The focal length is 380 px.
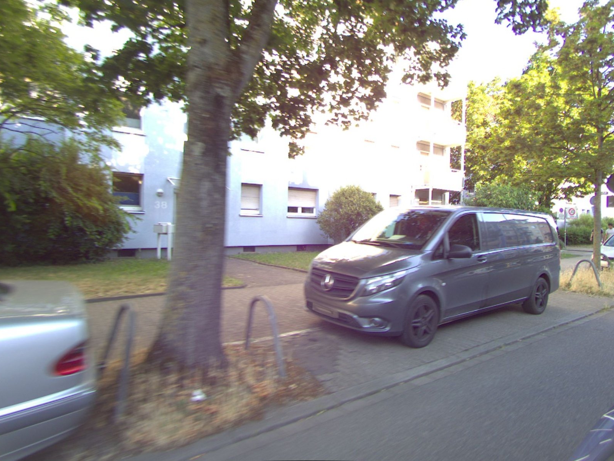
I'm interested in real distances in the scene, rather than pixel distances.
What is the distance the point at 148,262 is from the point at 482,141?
10470mm

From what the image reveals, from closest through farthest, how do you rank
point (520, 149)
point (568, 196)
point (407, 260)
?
1. point (407, 260)
2. point (520, 149)
3. point (568, 196)

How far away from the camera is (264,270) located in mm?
11305

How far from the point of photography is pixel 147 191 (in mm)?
14115

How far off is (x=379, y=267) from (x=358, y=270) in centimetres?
27

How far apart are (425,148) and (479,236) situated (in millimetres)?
18504

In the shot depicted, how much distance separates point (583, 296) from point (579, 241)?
2897cm

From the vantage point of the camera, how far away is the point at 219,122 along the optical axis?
3585 millimetres

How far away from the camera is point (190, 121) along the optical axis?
139 inches

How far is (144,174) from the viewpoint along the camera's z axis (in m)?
14.0

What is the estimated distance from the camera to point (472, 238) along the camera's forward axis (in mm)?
5847

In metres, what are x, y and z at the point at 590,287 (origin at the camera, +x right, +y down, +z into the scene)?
(6.93, 1.33, 9.27)

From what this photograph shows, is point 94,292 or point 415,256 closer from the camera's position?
point 415,256

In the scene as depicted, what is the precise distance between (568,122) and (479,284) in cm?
565

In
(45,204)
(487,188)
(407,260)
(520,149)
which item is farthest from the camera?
(487,188)

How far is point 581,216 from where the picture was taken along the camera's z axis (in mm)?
34527

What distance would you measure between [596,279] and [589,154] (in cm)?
297

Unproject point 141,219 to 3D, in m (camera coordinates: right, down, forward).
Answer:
(-6.04, -0.37, 13.95)

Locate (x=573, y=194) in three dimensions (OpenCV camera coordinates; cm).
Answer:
(2509, -322, 3558)

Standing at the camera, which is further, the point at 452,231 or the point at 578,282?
the point at 578,282

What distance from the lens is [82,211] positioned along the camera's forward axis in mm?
10510

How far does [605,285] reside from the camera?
359 inches

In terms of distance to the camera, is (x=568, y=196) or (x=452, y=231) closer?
(x=452, y=231)
